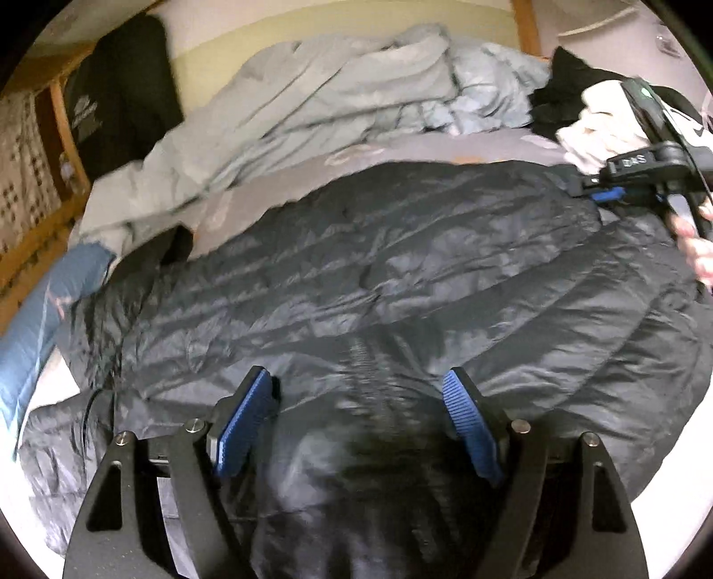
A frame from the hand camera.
Compute the norm of the vector from point (221, 193) to point (299, 112). [cm] approximately 27.4 cm
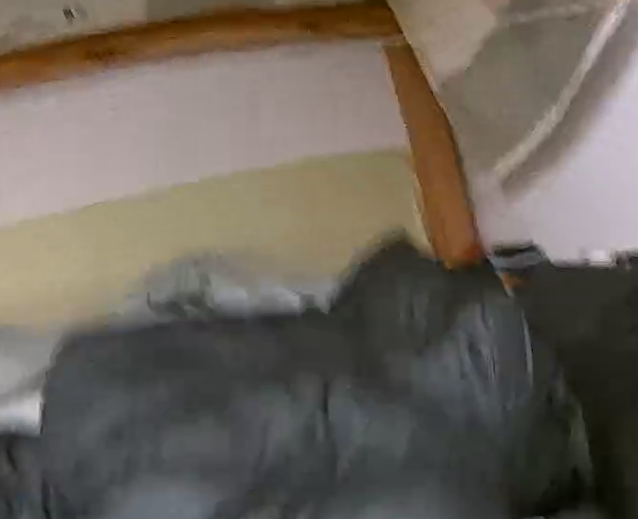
Compute the norm of the vector from point (339, 453) to point (377, 234). [cm] approximately 108.0 cm
